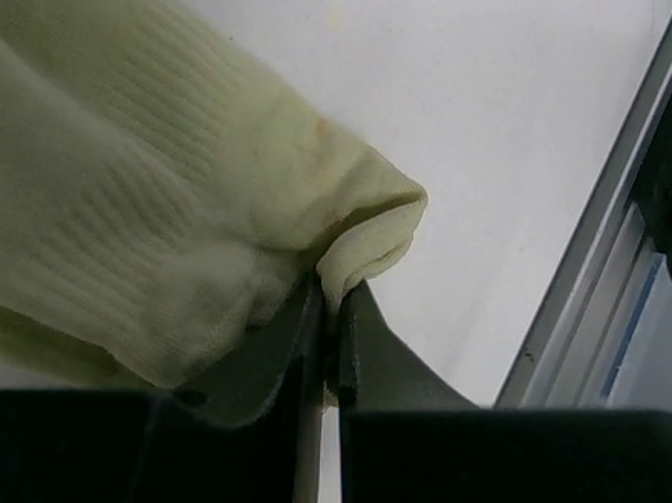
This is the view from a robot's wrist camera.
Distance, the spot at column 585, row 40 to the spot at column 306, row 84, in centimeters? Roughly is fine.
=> About 14 cm.
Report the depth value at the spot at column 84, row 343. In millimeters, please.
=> It's 112 mm away.
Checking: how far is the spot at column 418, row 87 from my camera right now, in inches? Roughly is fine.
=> Maybe 7 in.
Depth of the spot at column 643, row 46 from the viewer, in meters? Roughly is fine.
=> That's 0.27 m.
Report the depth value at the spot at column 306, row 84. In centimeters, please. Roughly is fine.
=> About 15 cm from the camera.
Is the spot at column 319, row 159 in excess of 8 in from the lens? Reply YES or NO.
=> NO
